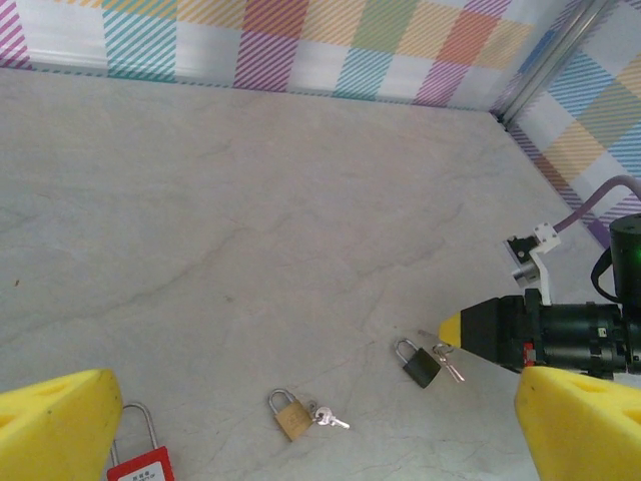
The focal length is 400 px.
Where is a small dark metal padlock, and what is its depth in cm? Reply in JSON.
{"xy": [421, 363], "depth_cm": 39.1}
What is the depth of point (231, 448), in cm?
30.8
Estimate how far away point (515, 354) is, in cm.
32.6
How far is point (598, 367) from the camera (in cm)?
30.5
